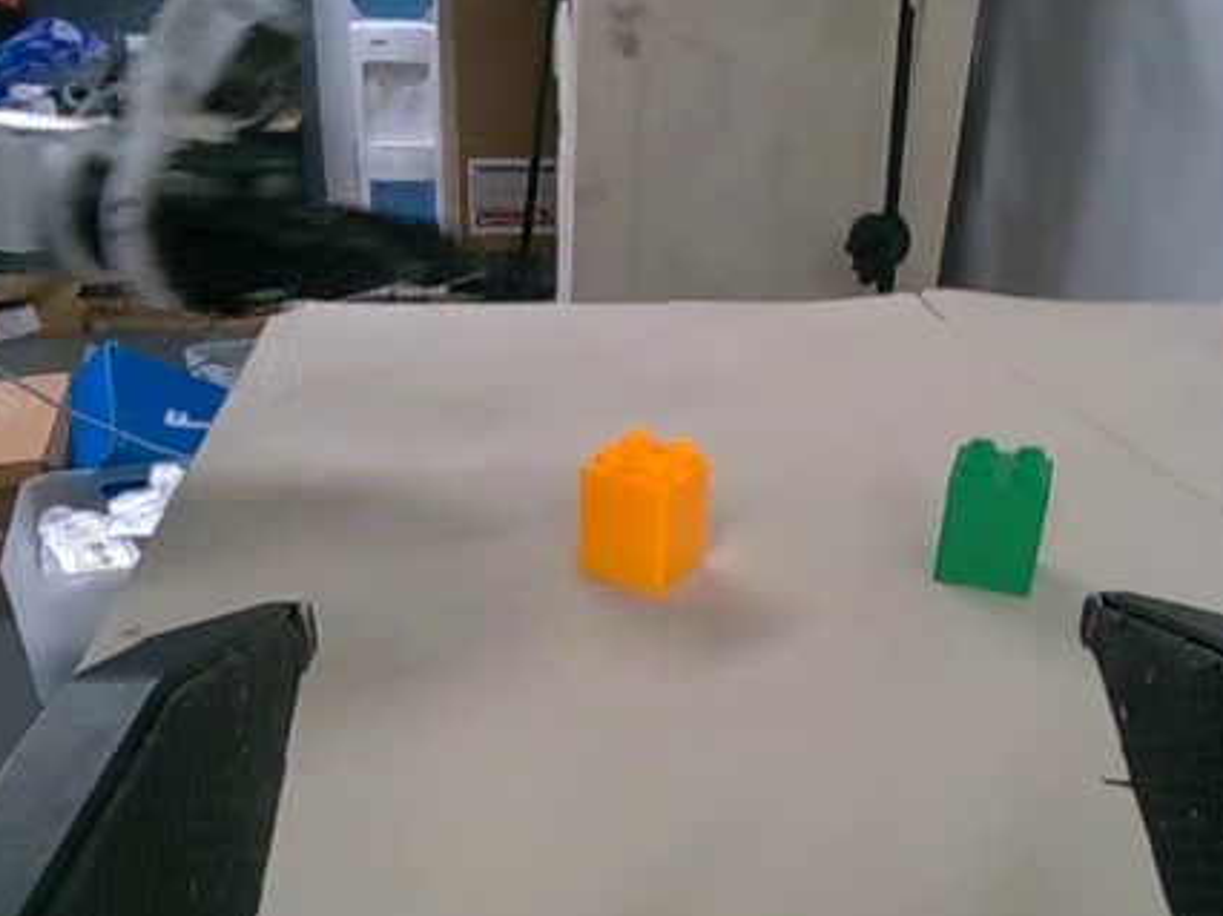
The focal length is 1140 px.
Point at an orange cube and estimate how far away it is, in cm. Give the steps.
Pixel: (641, 486)
Endpoints: (644, 432), (644, 590)
Apparent span = 590 - 432 = 158 px
Physical span ≈ 5.0 cm
Depth = focal length · physical span / apparent span = 1140 · 5.0 / 158 = 36.1 cm
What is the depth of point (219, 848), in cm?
8.0
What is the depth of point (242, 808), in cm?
8.4
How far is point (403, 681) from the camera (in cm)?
30.7
